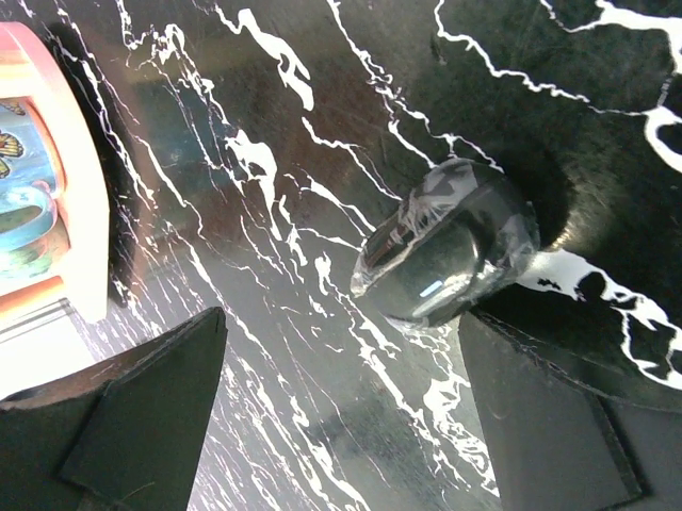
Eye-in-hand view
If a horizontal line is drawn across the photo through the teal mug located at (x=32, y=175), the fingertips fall below it.
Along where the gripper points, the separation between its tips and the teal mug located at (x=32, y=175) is 0.18 m.
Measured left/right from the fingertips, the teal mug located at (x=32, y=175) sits 0.24 m to the left.
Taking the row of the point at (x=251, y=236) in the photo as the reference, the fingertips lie below it.
